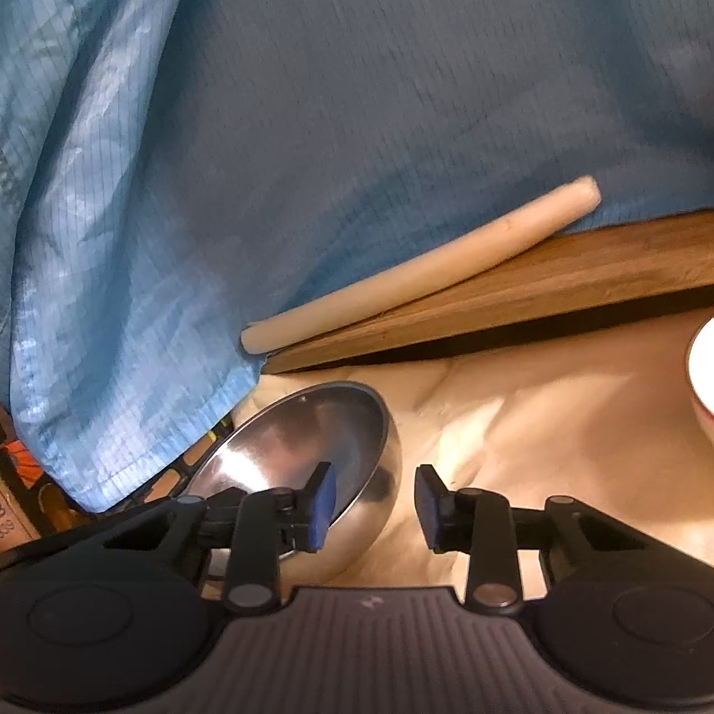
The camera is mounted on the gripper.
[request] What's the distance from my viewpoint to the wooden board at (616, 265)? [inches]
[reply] 5.8in
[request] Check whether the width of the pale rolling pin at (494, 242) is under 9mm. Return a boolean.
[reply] False
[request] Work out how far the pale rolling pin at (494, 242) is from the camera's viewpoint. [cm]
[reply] 19.3cm
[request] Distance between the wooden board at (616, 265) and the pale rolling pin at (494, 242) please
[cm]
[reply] 6.5cm
